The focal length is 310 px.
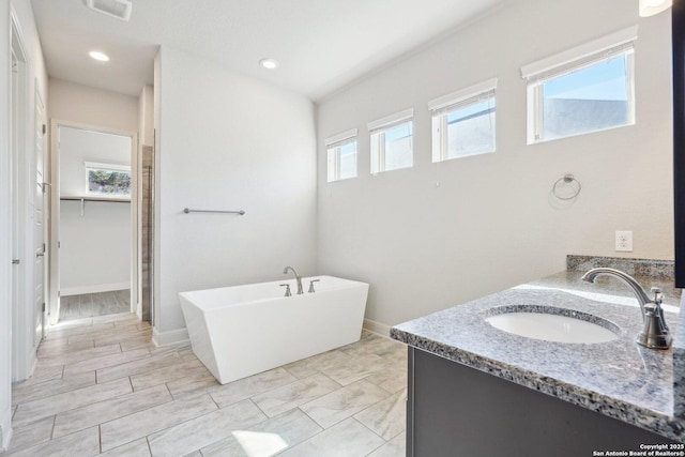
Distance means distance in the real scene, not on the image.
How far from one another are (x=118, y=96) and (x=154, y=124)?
54.9 inches

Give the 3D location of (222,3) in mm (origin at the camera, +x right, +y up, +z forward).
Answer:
(-898, 1676, 2316)

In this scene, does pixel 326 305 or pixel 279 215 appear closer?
pixel 326 305

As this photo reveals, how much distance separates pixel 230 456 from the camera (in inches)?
59.3

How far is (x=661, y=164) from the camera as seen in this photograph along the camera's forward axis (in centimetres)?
166

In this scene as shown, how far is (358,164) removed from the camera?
348cm

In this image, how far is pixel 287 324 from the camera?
249 centimetres

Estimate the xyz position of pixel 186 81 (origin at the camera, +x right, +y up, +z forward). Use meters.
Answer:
(-1.50, 1.42, 3.00)

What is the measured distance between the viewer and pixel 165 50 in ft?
9.41

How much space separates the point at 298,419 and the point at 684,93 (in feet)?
6.66

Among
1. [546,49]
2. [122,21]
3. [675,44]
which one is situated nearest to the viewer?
[675,44]

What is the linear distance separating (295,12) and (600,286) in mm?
2660

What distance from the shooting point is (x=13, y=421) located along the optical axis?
1.76 m

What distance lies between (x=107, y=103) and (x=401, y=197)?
12.3 ft

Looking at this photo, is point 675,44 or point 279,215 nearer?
point 675,44

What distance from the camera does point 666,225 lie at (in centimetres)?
163

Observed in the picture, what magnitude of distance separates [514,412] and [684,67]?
720mm

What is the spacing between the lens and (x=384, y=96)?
3178 millimetres

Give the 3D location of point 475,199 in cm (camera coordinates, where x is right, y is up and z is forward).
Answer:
(105, 23, 245)

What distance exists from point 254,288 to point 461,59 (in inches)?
109

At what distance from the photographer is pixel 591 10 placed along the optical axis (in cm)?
189

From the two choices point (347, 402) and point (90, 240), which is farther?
point (90, 240)

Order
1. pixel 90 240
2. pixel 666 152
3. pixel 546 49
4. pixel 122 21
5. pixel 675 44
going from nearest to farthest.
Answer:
pixel 675 44 < pixel 666 152 < pixel 546 49 < pixel 122 21 < pixel 90 240
